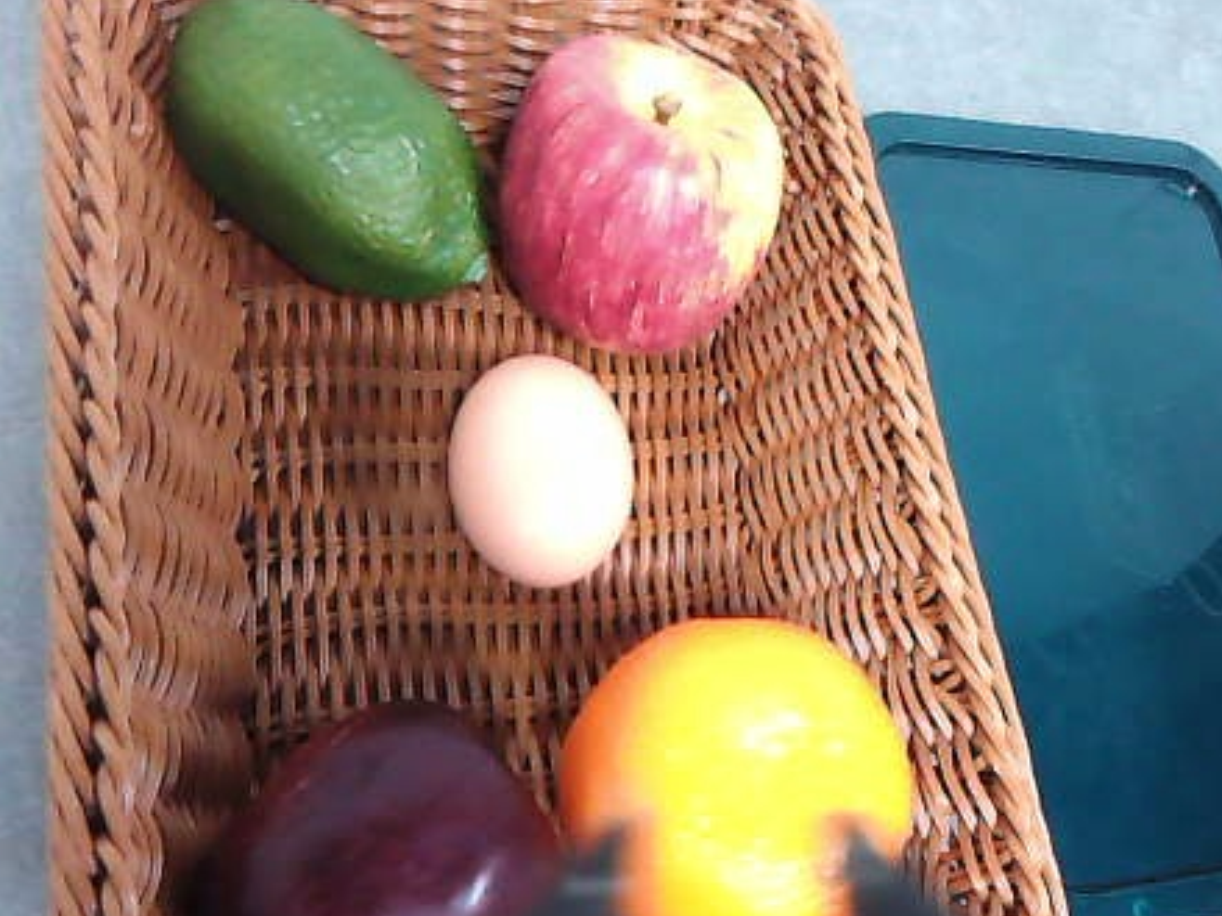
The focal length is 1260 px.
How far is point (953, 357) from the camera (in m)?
0.41
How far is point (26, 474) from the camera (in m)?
0.30
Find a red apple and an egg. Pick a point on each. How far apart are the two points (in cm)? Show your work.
Red apple: at (641, 187), depth ≈ 29.4 cm
Egg: at (541, 471), depth ≈ 29.1 cm
Difference across the image ≈ 7.0 cm
Depth difference = 29.4 − 29.1 = 0.3 cm
Straight-line distance = √(difference across the image² + depth difference²) = √(7.0² + 0.3²) = 7.0 cm
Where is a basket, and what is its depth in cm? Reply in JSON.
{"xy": [126, 574], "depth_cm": 23.9}
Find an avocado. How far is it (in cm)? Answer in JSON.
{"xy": [329, 140], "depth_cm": 29.0}
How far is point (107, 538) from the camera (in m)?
0.24
